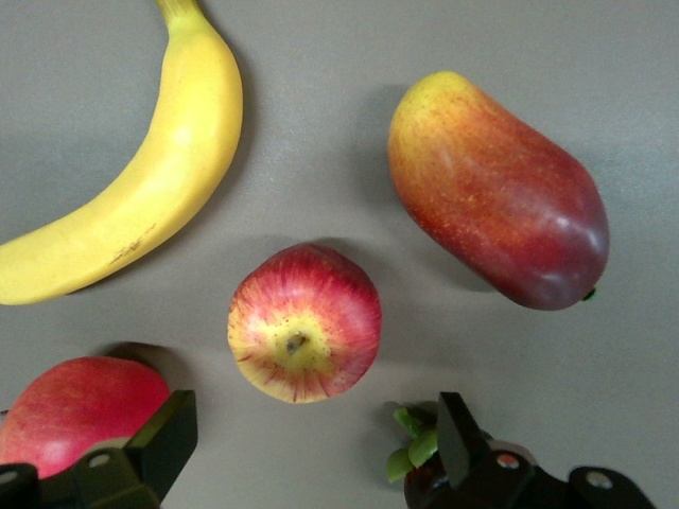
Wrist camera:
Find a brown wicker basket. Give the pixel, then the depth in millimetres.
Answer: I don't see the brown wicker basket anywhere in the frame.
Depth reading at the pinkish-red fruit at (74, 408)? A rough figure will do. Tell me briefly.
Answer: Estimated at 191 millimetres.
How far is the spot at pixel (399, 153) from where the picture was taken? A rough figure will do. Tell me briefly.
Answer: Around 178 millimetres.
Range to the spot at pixel (74, 440)? A rough figure will do. Tell me briefly.
Answer: Looks like 185 millimetres.
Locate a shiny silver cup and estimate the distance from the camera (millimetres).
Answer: I don't see the shiny silver cup anywhere in the frame.
